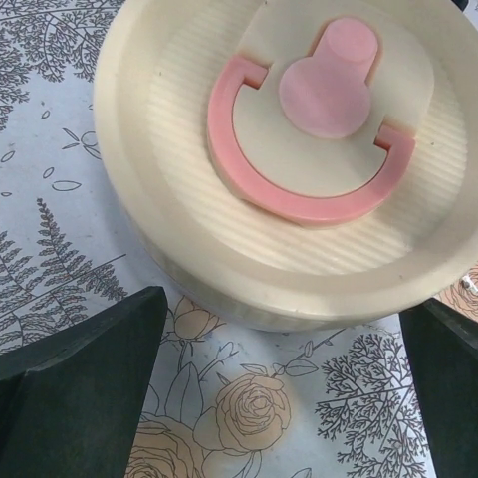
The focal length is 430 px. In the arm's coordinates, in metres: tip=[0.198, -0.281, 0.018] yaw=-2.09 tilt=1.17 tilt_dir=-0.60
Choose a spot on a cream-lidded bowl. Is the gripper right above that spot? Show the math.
Cream-lidded bowl: pixel (286, 274)
Spot straight below the gripper: (283, 297)
Offset right in the picture ≈ -0.010 m
Offset up in the picture ≈ -0.003 m
Picture right, in the arm's axes = (cos(yaw), sin(yaw)) = (cos(-2.09), sin(-2.09)) = (-0.496, -0.868)
Picture up, in the arm's axes = (-sin(yaw), cos(yaw)) = (0.868, -0.496)
Move = offset right * picture right + offset up * picture up = -0.010 * (-0.496, -0.868) + (-0.003) * (0.868, -0.496) = (0.002, 0.010) m
Goal = tip + move = (0.198, -0.281) + (0.002, 0.010) = (0.200, -0.271) m
Length of the move = sqrt(0.002^2 + 0.010^2) = 0.010 m
Lined up (within 0.02 m)? 0.010 < 0.02, so yes
